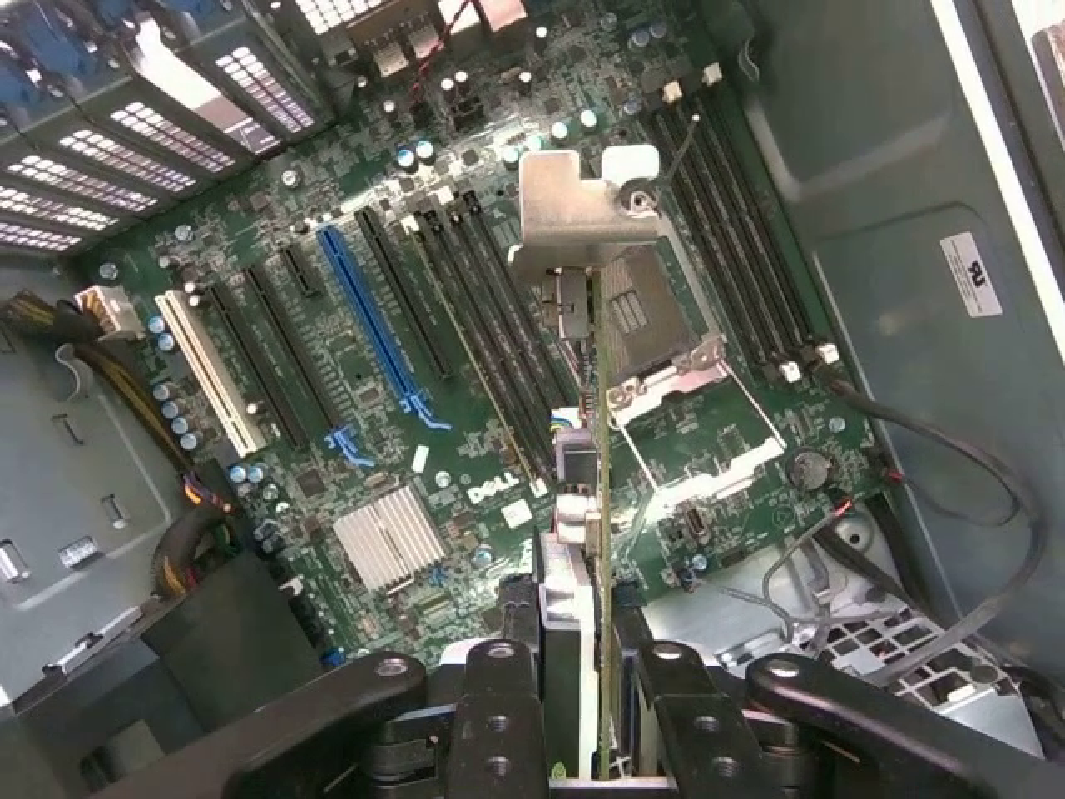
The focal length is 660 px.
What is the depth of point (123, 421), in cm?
30.6
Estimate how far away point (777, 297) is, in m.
0.33
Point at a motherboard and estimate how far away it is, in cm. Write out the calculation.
Location: (345, 348)
Endpoints: (234, 493), (774, 196)
Span in the image = √((774 − 234)² + (493 − 196)²) = 616 px
Physical span ≈ 30.7 cm
Distance = focal length × physical span / span in the image = 660 × 30.7 / 616 = 32.9 cm
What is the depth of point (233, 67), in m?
0.23
